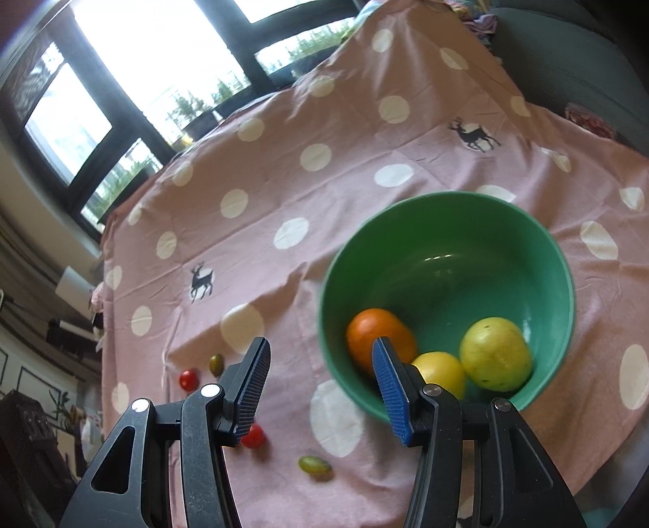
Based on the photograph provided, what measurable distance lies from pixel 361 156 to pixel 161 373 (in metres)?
0.554

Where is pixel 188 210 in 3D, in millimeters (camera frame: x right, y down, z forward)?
(-315, -156, 513)

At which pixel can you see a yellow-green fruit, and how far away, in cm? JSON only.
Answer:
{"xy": [495, 353], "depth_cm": 13.4}

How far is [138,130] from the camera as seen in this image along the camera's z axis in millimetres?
769

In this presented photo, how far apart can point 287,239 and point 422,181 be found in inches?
9.22

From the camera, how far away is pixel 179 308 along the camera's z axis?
43.4cm

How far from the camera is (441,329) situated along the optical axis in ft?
0.700

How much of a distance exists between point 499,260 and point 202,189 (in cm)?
57.8

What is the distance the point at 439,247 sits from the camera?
9.26 inches

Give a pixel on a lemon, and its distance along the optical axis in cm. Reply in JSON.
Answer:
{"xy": [440, 372], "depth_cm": 15.0}

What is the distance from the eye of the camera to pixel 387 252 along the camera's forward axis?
241 mm

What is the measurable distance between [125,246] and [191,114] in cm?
84.8

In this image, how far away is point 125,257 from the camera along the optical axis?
51.2 centimetres

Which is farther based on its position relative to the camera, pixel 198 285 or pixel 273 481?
pixel 198 285

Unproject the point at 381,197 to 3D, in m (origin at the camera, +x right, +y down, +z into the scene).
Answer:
(0.089, -0.121, 0.358)

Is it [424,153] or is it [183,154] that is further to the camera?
[183,154]

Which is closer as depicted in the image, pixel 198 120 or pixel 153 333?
pixel 153 333

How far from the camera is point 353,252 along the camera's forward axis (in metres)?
0.229

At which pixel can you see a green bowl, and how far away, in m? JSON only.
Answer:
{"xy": [446, 199], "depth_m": 0.205}

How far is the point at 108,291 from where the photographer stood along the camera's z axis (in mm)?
474
